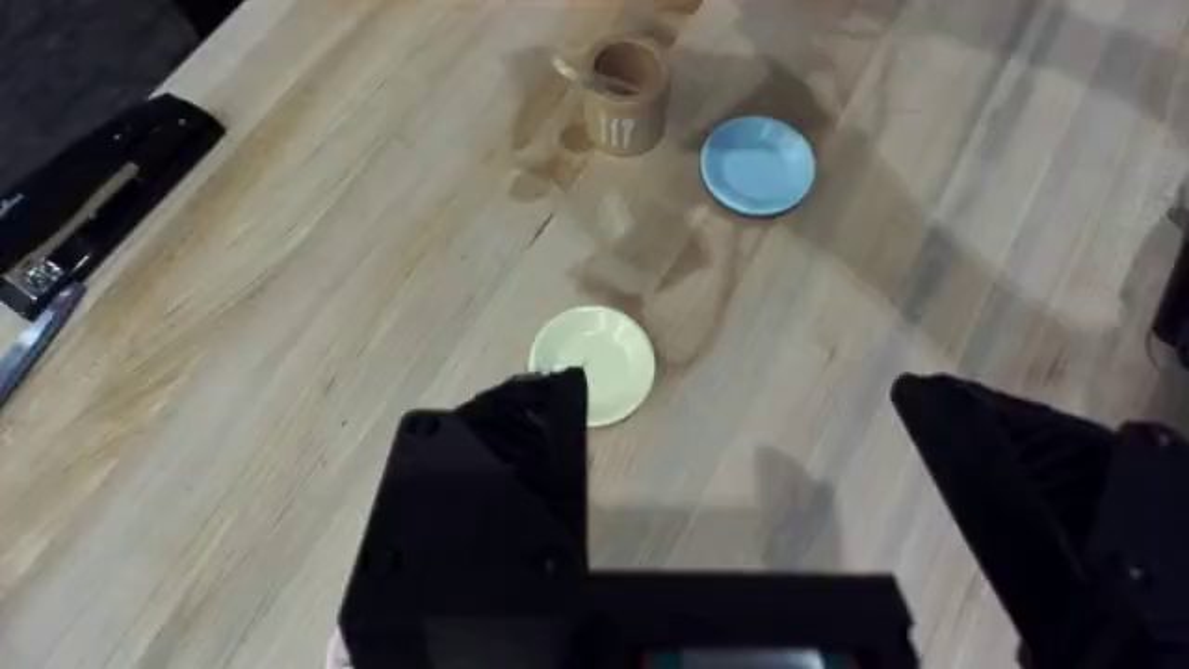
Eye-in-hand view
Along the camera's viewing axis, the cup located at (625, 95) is 44 cm out.
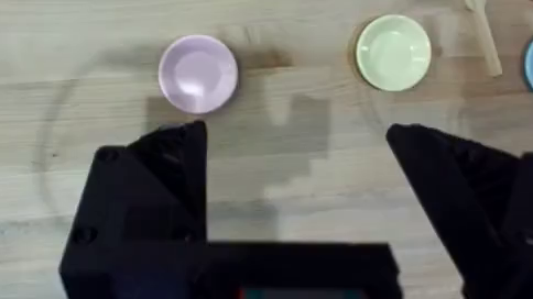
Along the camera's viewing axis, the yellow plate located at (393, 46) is 42 cm out.
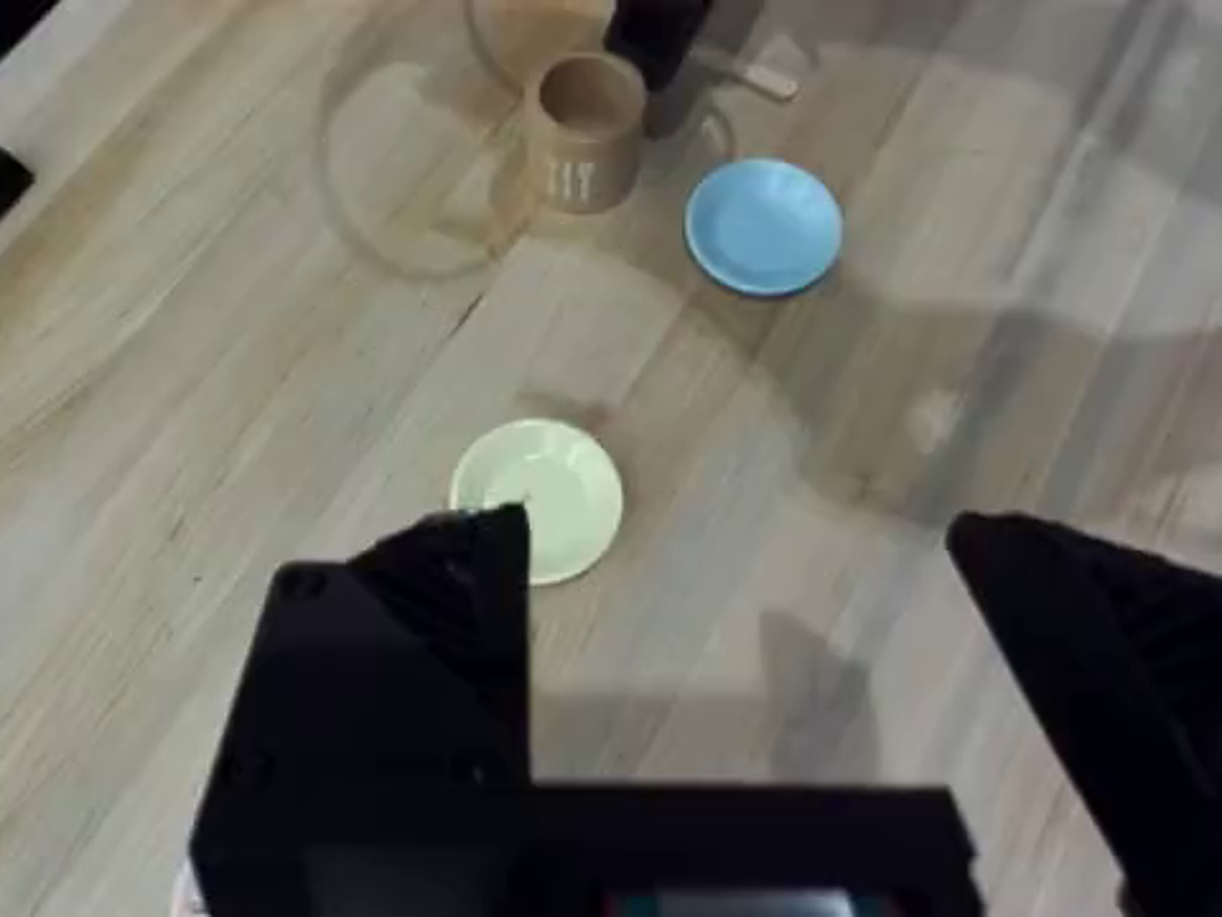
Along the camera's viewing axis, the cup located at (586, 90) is 47 cm out.
